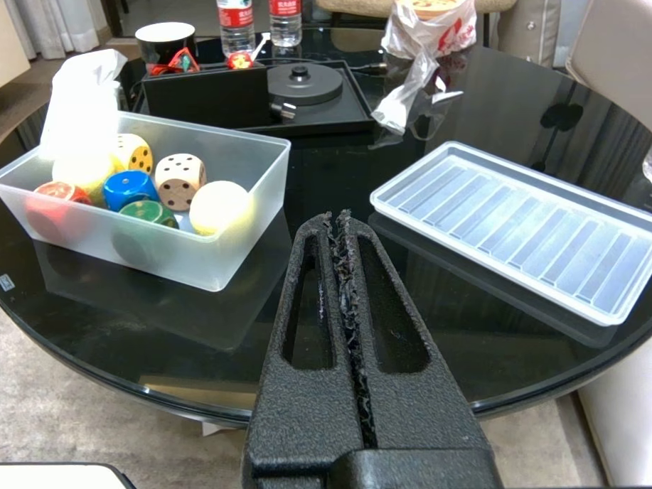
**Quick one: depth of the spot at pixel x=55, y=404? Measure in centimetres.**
Approximately 77.9 centimetres.

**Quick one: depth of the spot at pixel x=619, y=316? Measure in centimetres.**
Approximately 40.8 centimetres.

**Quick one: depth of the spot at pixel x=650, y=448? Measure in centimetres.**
Approximately 66.2 centimetres.

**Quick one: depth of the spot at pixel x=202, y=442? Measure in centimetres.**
Approximately 74.1 centimetres.

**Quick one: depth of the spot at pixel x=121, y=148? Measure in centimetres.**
Approximately 51.3 centimetres.

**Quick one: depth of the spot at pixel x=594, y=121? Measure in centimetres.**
Approximately 70.8 centimetres.

